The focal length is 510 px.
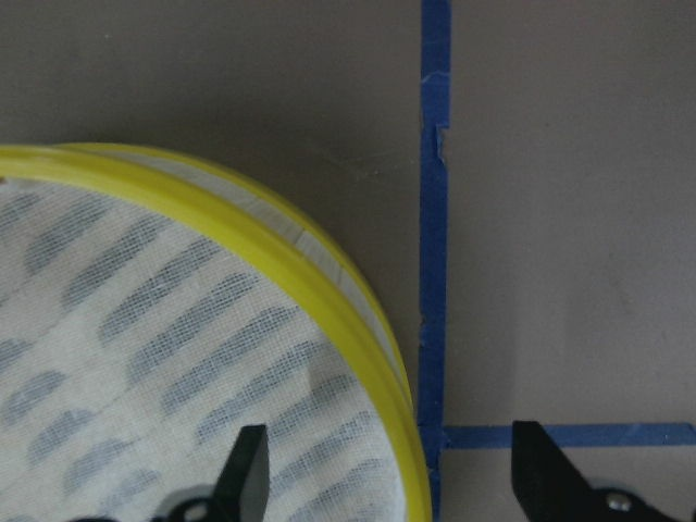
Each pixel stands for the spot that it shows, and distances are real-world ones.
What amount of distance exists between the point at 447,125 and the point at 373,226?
0.043m

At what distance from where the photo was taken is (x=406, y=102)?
172mm

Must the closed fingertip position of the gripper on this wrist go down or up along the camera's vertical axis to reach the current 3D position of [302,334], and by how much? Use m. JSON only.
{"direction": "up", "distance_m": 0.034}

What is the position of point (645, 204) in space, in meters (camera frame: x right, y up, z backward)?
(0.104, 0.020, -0.179)

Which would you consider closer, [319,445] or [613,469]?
[319,445]

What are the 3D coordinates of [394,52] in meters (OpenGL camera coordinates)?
(0.015, 0.070, -0.169)

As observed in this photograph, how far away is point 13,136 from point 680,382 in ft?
0.857

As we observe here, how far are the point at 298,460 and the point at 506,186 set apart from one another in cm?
11.9

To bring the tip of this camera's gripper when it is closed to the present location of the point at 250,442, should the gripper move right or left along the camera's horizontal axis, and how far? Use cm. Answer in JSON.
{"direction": "left", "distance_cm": 3.9}

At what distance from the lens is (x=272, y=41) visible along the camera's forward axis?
169mm

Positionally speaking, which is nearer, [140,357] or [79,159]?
[79,159]

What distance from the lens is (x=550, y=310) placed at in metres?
0.187

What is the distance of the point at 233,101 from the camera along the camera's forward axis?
17.3 centimetres

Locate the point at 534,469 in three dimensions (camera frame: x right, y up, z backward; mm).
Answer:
(44, -50, -121)

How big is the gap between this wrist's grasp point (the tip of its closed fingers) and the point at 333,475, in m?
0.027

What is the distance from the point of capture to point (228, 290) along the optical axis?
15.9 cm

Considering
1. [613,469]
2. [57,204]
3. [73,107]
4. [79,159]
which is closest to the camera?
[79,159]

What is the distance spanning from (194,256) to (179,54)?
0.070m

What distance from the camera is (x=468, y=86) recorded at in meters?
0.171

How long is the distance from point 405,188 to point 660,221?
0.302 ft

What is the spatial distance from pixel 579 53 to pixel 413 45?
5.5 cm

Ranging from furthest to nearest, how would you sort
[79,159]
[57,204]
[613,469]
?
[613,469] → [57,204] → [79,159]

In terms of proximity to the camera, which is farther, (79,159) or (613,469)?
(613,469)

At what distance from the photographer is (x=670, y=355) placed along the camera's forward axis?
0.190 m

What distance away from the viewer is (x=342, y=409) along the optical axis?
16.6cm

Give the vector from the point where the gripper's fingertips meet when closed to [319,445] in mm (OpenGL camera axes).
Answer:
(-22, -5, -11)

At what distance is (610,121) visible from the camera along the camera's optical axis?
6.80 inches
